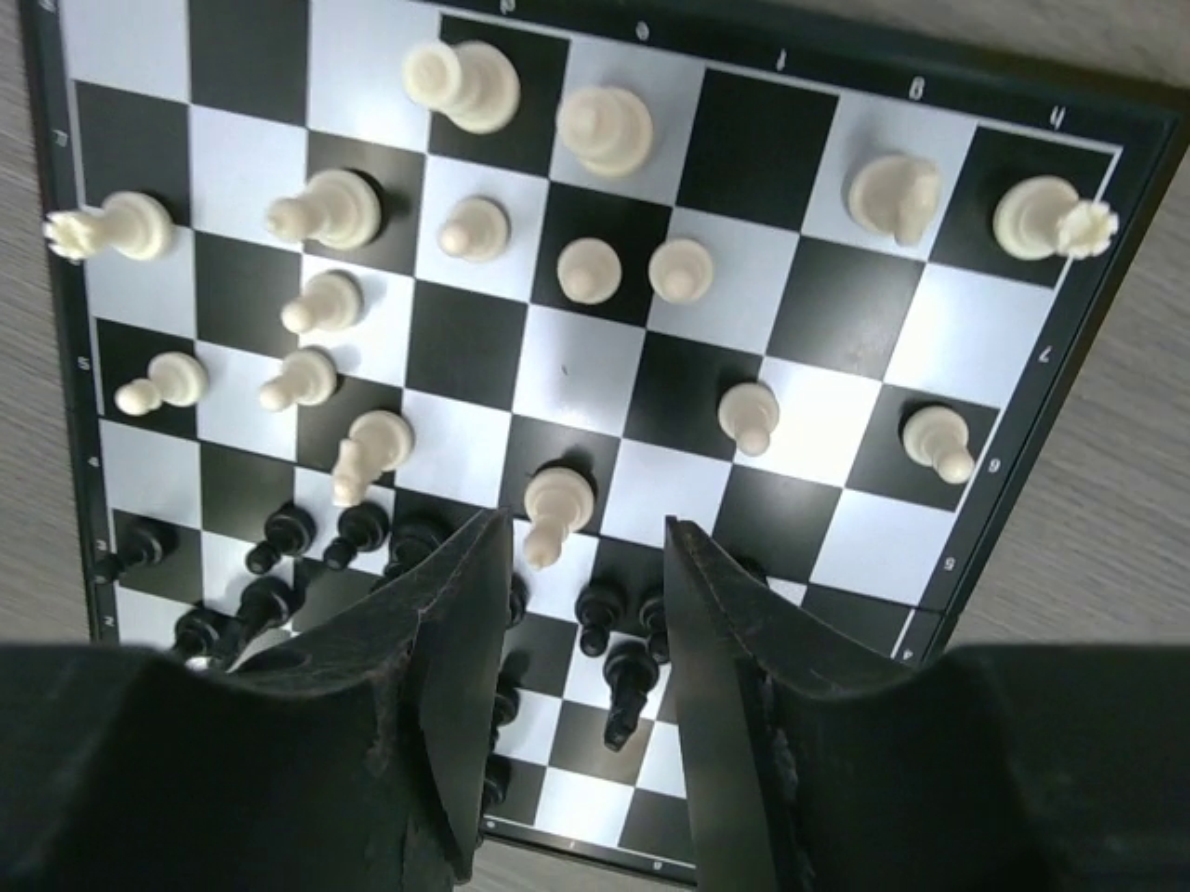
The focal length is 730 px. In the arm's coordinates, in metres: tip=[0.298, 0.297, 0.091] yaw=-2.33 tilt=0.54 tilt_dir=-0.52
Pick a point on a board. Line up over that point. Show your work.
Board: at (614, 372)
Spot straight below the gripper: (617, 440)
Offset right in the image ~ -0.001 m
Offset up in the image ~ 0.020 m
Image right, in the arm's axes = (cos(yaw), sin(yaw)) = (cos(-2.33), sin(-2.33)) = (-0.688, -0.725)
Image up, in the arm's axes = (-sin(yaw), cos(yaw)) = (0.725, -0.688)
Move = offset right * image right + offset up * image up = -0.001 * (-0.688, -0.725) + 0.020 * (0.725, -0.688) = (0.015, -0.013) m
New position = tip + move = (0.298, 0.297) + (0.015, -0.013) = (0.313, 0.284) m
Length of the move = sqrt(0.015**2 + (-0.013)**2) = 0.01985 m
Lined up to begin with (within 0.02 m)? 0.01985 < 0.02, so yes
